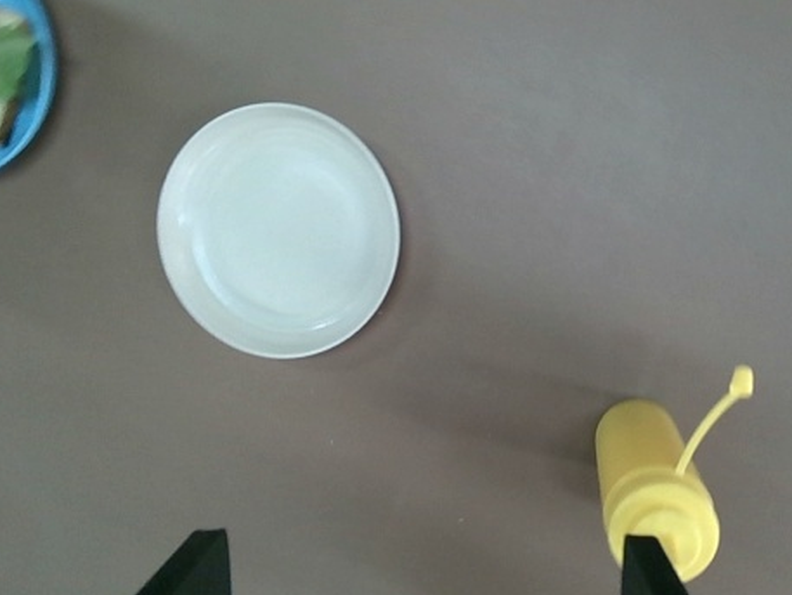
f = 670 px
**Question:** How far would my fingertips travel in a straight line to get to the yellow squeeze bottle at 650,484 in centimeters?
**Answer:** 24.3

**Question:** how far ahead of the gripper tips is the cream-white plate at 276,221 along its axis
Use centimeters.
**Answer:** 39.1

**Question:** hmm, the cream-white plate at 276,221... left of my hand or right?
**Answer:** left

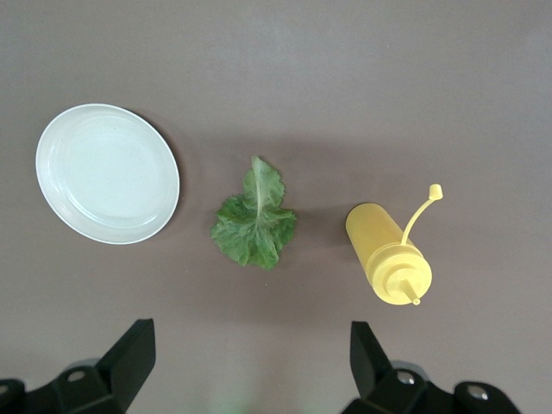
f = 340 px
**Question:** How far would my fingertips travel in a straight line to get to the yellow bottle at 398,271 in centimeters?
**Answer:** 21.1

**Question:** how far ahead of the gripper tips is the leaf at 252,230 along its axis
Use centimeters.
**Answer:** 32.1

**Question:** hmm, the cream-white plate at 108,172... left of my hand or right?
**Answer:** left

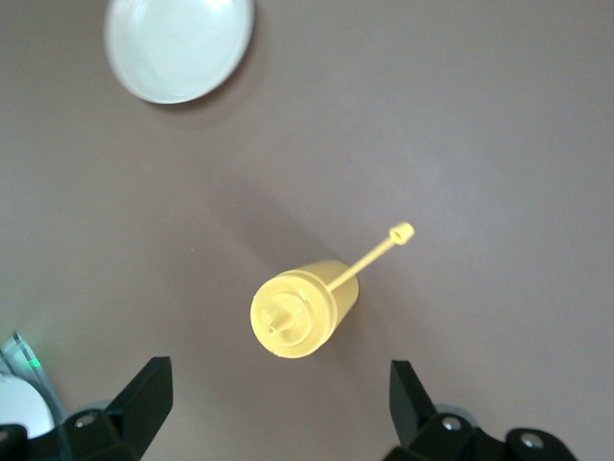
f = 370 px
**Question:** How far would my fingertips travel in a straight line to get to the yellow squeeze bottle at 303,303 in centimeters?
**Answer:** 9.7

